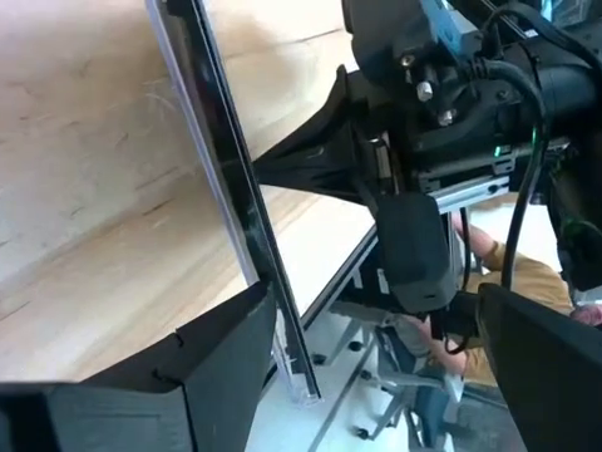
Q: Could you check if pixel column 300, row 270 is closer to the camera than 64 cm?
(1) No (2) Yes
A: 2
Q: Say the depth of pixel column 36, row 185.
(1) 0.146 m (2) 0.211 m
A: 1
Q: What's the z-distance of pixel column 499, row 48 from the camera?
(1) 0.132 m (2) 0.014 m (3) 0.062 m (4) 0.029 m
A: 1
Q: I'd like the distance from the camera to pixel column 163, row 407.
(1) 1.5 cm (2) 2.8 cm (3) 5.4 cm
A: 3
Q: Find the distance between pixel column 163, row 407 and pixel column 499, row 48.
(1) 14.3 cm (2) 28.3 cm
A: 1
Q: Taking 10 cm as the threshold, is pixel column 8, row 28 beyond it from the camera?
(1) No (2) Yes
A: 2
